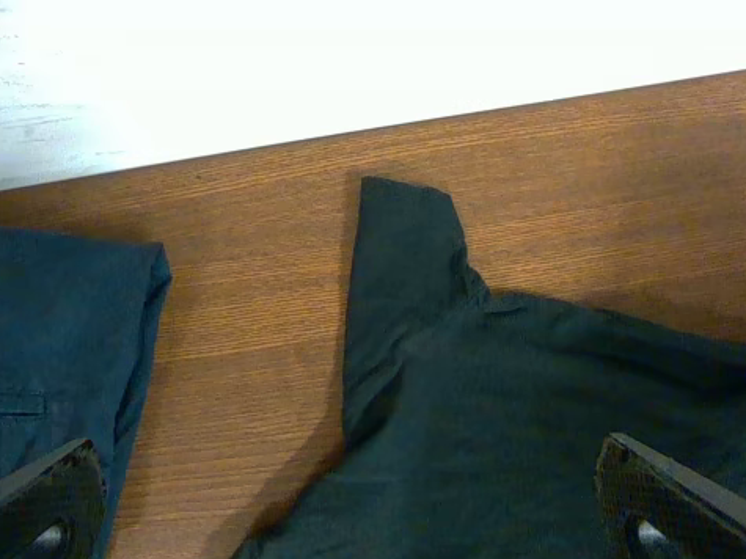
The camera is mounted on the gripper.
Centering the tool tip on the blue-grey cloth at (3,316) calls for a sideways translation of two hundred twenty millimetres left.
From the lens, the blue-grey cloth at (3,316) is about three hundred eighteen millimetres away.
